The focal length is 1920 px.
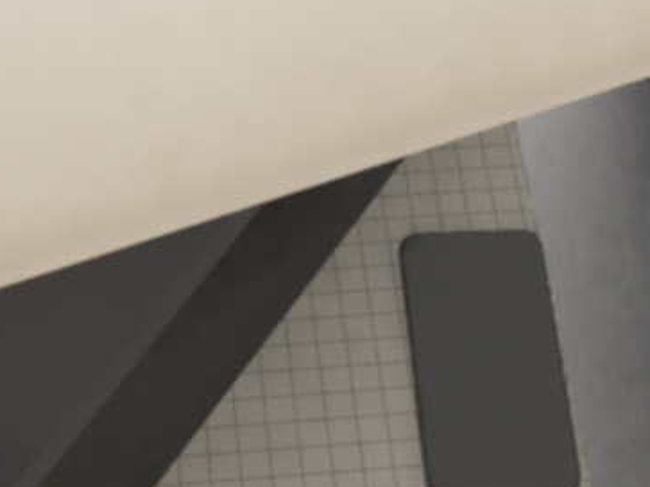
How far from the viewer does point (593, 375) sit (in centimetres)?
169.2

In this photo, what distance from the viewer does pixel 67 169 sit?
271 mm

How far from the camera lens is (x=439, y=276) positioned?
3.088 feet

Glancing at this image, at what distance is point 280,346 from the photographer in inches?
36.37

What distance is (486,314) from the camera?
0.93m

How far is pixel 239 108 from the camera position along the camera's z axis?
0.29m
